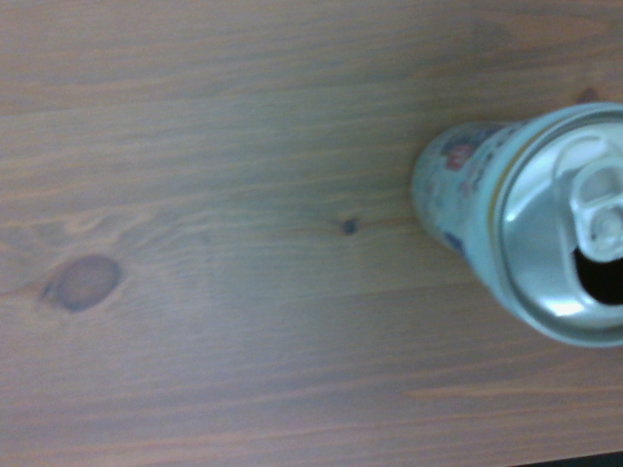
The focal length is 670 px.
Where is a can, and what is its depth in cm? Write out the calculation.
Position in the image: (569, 227)
Endpoints: (561, 109), (561, 340)
Apparent size = 340 − 109 = 231 px
True size ≈ 5.2 cm
Depth = focal length × true size / apparent size = 670 × 5.2 / 231 = 15.1 cm
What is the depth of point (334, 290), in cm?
29.2
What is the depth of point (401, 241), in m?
0.292
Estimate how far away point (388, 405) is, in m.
0.297
